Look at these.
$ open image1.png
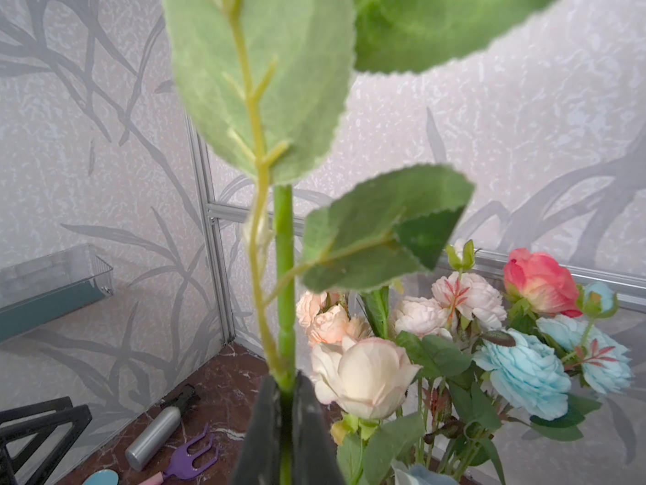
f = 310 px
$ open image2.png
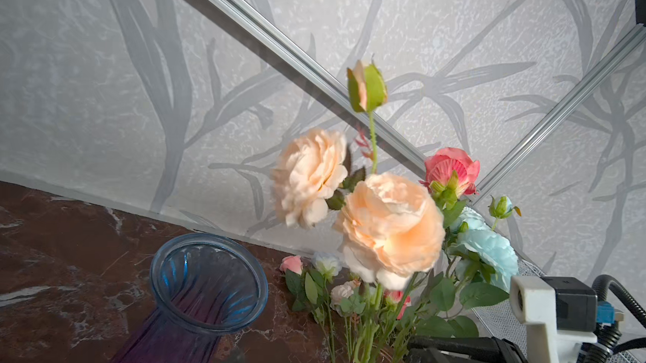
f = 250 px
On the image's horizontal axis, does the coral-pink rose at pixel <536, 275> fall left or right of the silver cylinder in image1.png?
right
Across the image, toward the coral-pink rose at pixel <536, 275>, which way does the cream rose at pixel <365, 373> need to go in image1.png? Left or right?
right
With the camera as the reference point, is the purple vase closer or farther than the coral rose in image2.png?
farther
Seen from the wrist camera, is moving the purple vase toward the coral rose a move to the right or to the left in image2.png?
right
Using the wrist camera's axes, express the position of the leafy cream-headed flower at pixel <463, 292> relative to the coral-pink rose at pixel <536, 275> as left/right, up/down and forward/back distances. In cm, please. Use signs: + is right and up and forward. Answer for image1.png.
[-8.6, -1.5, -1.1]
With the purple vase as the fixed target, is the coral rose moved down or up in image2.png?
down
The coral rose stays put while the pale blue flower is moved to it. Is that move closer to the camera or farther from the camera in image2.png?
closer
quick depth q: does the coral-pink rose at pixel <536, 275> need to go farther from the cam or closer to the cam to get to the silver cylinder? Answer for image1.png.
farther
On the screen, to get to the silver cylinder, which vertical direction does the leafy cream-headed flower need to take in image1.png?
down
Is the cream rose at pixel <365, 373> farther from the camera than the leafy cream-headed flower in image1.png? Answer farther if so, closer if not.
closer
